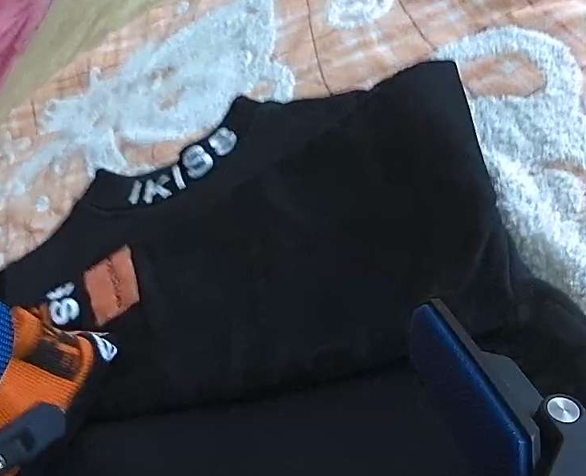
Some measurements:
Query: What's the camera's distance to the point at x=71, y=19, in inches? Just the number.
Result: 32.9
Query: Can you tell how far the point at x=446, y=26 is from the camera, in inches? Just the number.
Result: 12.4
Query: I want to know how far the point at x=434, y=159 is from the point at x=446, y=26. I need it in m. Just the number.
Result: 0.137
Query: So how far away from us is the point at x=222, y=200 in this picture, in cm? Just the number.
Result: 31.0
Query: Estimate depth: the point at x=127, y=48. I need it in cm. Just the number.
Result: 55.7
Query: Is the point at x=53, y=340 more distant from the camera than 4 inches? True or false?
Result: true
